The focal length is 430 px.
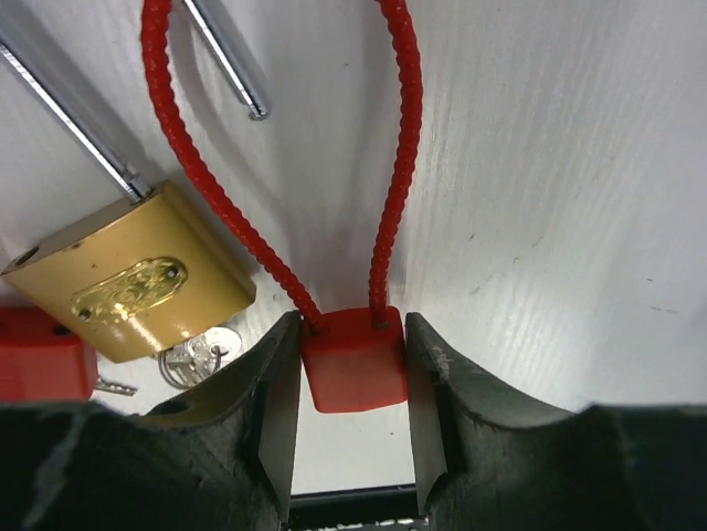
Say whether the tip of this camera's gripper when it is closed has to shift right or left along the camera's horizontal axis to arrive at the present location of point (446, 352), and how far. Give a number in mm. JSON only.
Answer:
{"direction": "right", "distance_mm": 23}

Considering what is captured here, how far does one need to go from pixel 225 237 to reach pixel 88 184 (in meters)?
0.04

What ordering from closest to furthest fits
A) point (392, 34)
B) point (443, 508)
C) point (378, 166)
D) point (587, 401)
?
point (443, 508) < point (392, 34) < point (378, 166) < point (587, 401)

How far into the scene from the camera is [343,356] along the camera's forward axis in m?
0.13

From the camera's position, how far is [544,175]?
0.13 meters

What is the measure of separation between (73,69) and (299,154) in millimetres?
57

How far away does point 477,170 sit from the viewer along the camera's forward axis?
12.7 cm

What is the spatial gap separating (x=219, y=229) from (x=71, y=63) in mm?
54

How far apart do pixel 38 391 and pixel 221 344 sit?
61 mm

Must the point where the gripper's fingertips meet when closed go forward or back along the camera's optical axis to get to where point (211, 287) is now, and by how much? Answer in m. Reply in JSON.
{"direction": "back", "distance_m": 0.020}

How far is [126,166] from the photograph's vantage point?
0.368 feet

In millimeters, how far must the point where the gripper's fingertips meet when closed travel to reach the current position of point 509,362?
79

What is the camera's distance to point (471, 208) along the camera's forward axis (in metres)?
0.14

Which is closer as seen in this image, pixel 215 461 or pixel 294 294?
pixel 215 461

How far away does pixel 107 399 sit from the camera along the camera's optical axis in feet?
0.58

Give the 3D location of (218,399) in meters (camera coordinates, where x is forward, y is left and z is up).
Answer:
(0.078, 0.026, -0.024)

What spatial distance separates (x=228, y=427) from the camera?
0.198 ft

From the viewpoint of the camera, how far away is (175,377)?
16.1 centimetres

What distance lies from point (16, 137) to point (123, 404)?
0.383 feet

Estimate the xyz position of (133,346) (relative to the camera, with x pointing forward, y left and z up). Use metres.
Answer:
(0.138, 0.073, -0.027)

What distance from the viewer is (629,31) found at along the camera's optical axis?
0.11 metres

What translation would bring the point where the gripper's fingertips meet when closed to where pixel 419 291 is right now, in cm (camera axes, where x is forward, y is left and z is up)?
(0.6, -2.3, 1.0)

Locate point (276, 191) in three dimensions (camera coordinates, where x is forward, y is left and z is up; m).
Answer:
(0.127, 0.025, 0.021)

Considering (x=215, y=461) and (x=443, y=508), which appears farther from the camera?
(x=443, y=508)

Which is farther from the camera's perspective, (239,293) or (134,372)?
(134,372)

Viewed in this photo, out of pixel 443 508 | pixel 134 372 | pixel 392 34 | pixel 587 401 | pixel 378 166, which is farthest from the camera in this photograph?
pixel 587 401

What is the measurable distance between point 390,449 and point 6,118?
20.4 centimetres
